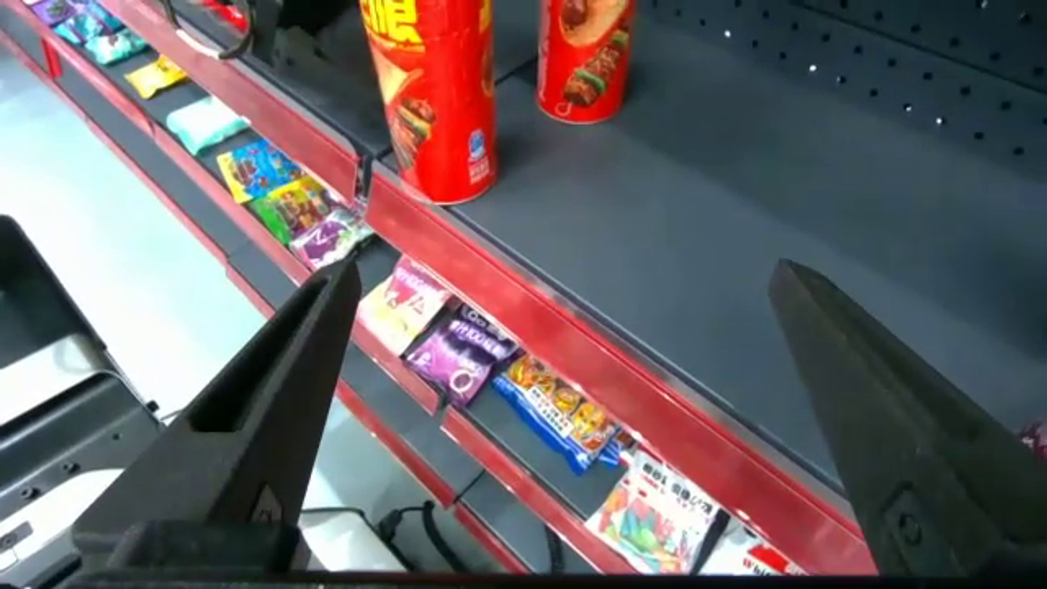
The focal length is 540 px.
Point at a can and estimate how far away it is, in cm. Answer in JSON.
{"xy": [431, 40], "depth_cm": 25.6}
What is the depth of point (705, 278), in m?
0.316
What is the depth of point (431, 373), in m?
0.726
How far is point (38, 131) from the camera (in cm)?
172.5
